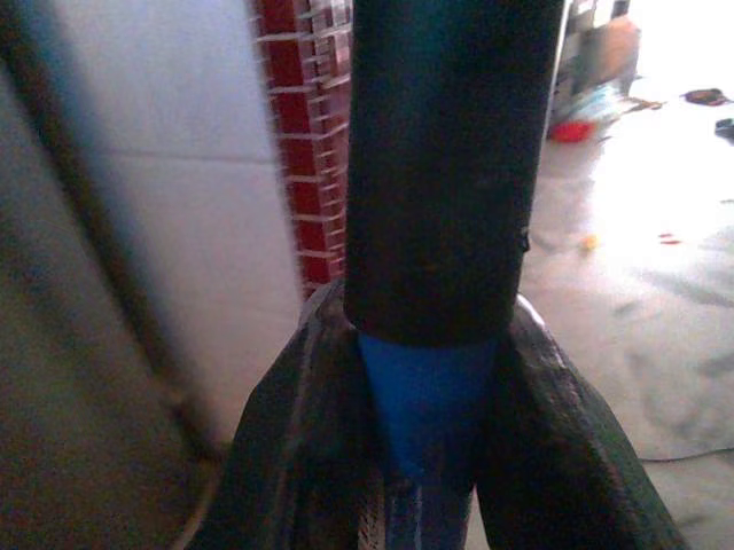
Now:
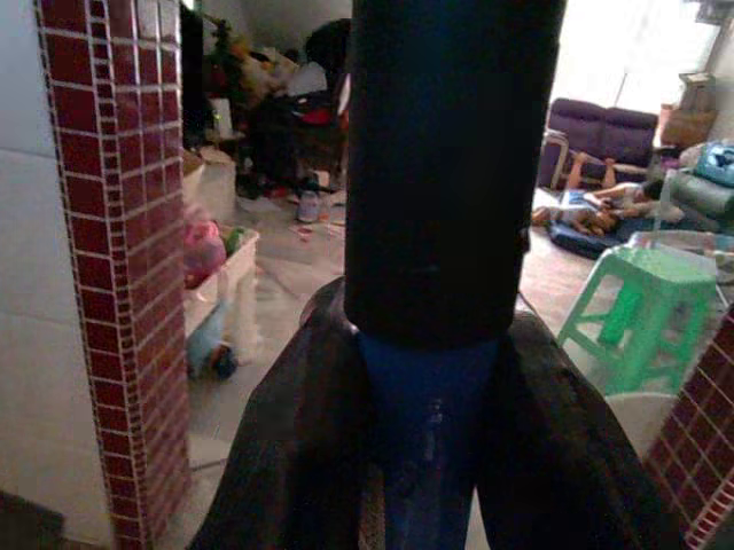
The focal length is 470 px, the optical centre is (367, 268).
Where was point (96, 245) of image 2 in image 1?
[316, 245]
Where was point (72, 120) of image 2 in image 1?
[292, 125]
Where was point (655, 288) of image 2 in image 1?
out of view
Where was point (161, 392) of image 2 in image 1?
hidden
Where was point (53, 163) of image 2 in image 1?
[272, 169]
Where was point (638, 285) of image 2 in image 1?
out of view
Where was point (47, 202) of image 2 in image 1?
[269, 207]
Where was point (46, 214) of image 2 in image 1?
[269, 219]
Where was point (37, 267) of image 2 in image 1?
[264, 267]
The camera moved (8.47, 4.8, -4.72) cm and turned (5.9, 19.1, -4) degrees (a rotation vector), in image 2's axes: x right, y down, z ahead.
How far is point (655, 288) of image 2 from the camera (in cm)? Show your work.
Same point in image 1: out of view, so can't triangulate
Depth by eye ≈ 136.4 cm
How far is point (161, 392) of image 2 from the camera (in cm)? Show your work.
Same point in image 1: hidden, so can't triangulate
Depth by eye ≈ 76.6 cm
